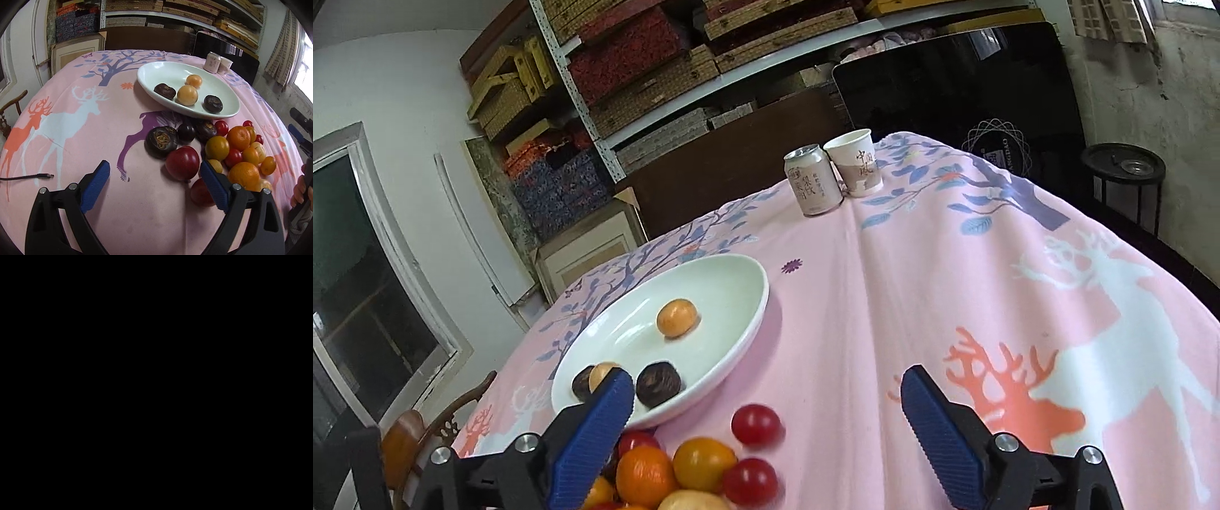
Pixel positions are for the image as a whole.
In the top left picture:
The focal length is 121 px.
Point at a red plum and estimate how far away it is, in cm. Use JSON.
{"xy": [182, 163], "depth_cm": 11.8}
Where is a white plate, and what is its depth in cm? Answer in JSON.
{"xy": [164, 68], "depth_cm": 32.2}
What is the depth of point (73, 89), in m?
0.23
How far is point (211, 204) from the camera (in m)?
0.10
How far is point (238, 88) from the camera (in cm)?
37.8
